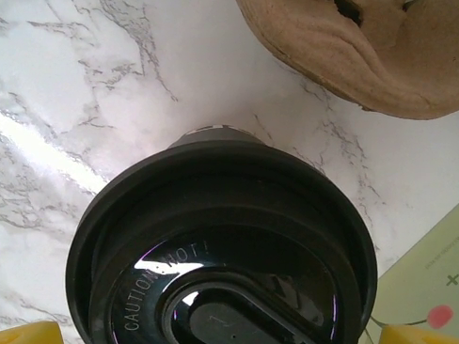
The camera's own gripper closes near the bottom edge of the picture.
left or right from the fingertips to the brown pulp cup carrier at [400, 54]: right
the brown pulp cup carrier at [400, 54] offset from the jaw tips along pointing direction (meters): 0.09
